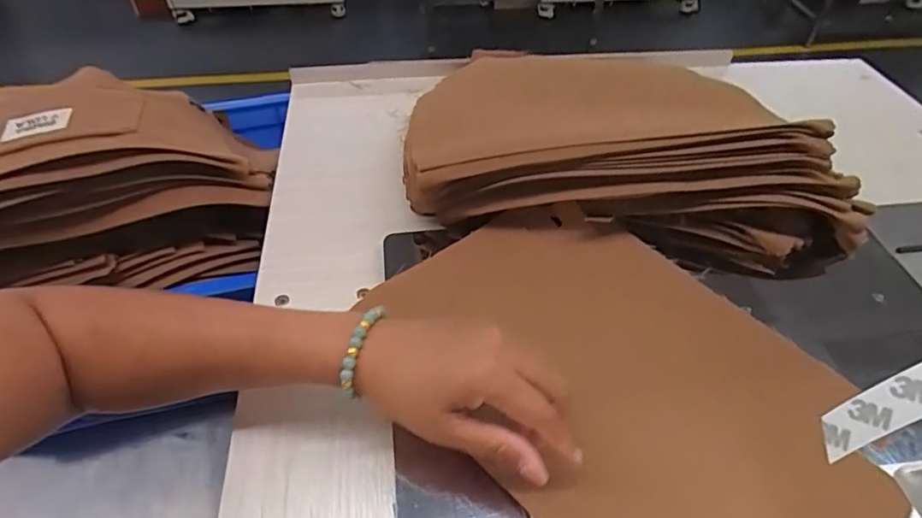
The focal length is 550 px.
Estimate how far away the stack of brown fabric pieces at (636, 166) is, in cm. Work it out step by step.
Edge pixels: (406, 131), (873, 206)
True size ≈ 44.6 cm
Size in pixels = √((873 - 406)² + (206 - 131)²) = 473 px
Distance from the camera = focal length · true size / size in pixels = 550 · 44.6 / 473 = 51.9 cm
